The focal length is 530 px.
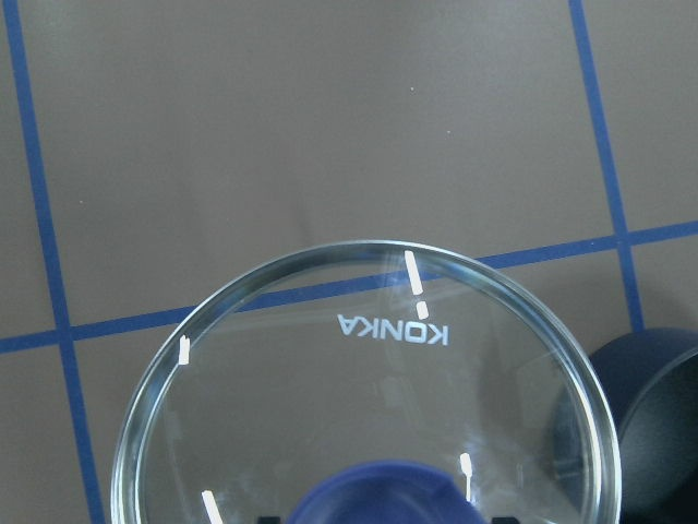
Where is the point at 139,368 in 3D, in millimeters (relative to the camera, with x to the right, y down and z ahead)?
(-174, 72, 359)

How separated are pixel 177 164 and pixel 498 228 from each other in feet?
0.738

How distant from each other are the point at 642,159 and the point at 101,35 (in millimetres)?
385

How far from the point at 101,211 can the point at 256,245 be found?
107mm

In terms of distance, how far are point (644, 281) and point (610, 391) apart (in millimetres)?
85

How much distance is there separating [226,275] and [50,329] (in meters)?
0.123

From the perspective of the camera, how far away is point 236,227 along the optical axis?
0.363 meters

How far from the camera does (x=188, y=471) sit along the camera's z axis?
0.743ft

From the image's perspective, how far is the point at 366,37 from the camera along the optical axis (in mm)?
369

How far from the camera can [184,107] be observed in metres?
0.363

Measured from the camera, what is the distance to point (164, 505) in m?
0.217

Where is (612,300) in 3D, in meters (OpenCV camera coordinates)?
(0.152, 0.027, 0.375)

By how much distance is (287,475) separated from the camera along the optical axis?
23.9cm

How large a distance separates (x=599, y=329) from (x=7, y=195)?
41.6 centimetres

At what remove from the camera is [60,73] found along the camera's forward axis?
360mm

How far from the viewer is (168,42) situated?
36.3 cm

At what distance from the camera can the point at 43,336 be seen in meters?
0.357

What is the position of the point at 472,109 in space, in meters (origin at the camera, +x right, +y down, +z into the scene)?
(0.053, -0.106, 0.372)
